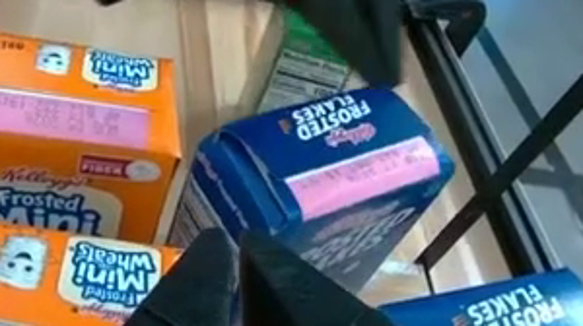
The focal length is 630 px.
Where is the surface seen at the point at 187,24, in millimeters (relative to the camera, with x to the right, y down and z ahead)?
(-83, -110, 494)

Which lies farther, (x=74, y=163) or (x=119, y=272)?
(x=74, y=163)

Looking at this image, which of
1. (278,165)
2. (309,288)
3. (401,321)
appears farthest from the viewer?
(278,165)

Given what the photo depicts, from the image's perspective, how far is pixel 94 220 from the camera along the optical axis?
0.19m

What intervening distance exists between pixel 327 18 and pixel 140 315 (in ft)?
0.57

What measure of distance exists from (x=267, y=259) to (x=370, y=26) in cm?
15.9

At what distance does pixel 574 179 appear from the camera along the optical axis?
6.673ft

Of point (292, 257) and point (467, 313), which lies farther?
point (467, 313)

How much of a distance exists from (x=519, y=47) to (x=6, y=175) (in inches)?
98.53

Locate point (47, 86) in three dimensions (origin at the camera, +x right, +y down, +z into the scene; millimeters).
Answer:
(-68, -22, 169)

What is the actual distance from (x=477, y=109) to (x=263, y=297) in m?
0.45

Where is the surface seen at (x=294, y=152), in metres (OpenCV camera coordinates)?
(0.000, -0.003, 0.187)

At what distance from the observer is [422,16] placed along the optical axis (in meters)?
0.57

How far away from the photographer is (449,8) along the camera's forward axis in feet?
1.90

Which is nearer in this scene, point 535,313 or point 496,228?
point 535,313

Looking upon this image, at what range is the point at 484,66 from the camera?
2300mm

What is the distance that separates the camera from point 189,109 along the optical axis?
42.9cm

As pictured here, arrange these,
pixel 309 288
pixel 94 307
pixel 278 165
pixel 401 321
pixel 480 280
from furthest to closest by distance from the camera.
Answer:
1. pixel 480 280
2. pixel 278 165
3. pixel 401 321
4. pixel 94 307
5. pixel 309 288

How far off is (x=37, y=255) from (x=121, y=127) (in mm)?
50

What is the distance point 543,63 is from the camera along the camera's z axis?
243.8 cm

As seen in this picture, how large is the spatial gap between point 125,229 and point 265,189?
0.167 ft

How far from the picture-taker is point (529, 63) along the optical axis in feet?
7.91

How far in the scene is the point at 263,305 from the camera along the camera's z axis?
85mm
